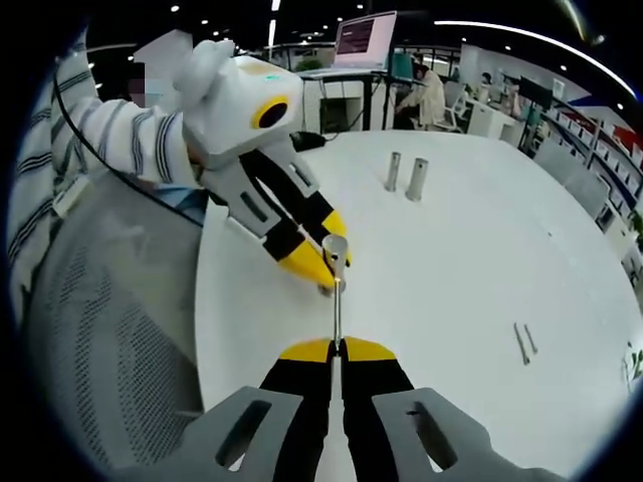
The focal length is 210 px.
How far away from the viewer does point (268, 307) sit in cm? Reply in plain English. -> The camera sees point (268, 307) at a depth of 19.0 centimetres.
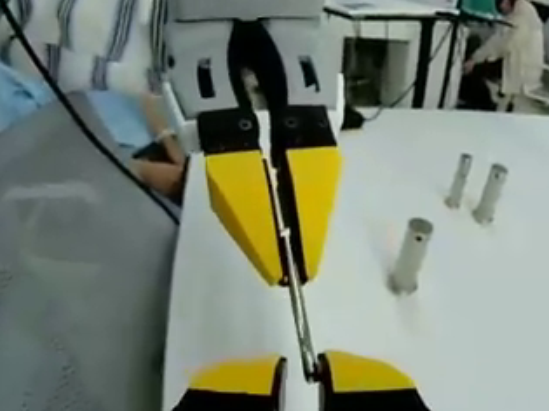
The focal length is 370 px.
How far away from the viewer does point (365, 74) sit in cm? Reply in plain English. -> The camera sees point (365, 74) at a depth of 232.9 centimetres.
